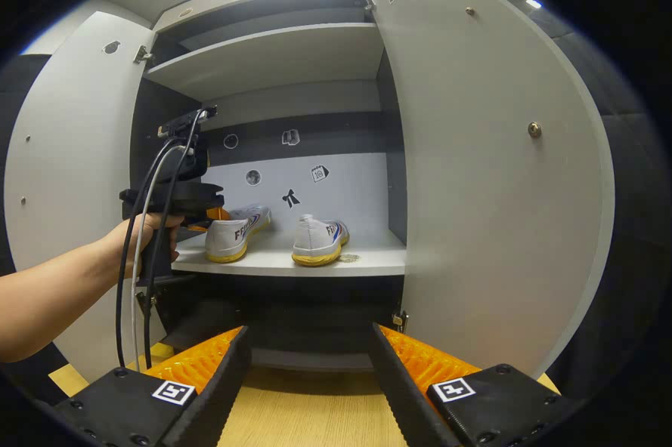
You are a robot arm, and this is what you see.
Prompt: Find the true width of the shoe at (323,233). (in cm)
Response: 6.6 cm.

